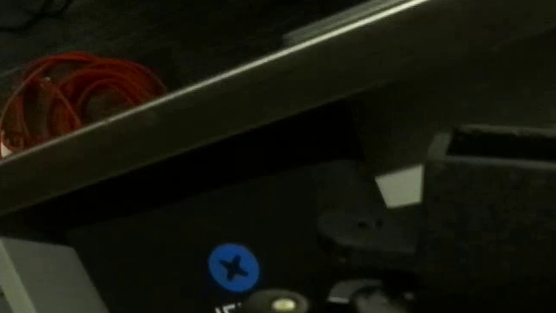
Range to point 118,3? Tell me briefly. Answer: Point 118,3 appears at a camera distance of 48.2 in.
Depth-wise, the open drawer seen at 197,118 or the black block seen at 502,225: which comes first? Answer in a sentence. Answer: Measured from the camera, the closer of the open drawer seen at 197,118 and the black block seen at 502,225 is the black block.
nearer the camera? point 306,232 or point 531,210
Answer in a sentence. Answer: For point 306,232 versus point 531,210, closer to the camera is point 531,210.
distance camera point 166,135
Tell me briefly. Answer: Point 166,135 appears at a camera distance of 7.7 in.
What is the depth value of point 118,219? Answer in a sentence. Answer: From the viewpoint of this photo, point 118,219 is 10.2 in away.
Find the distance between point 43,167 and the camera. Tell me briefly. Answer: The distance between the lens and point 43,167 is 8.6 in.
